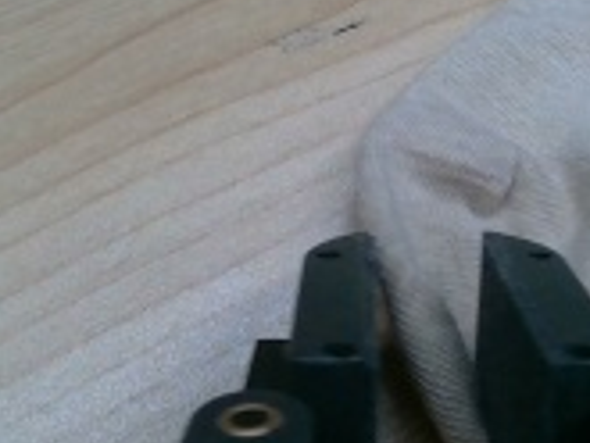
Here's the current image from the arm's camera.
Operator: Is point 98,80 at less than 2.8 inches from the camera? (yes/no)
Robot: no
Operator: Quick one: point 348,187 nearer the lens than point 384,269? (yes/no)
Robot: no
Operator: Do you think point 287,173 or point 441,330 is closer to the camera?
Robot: point 441,330
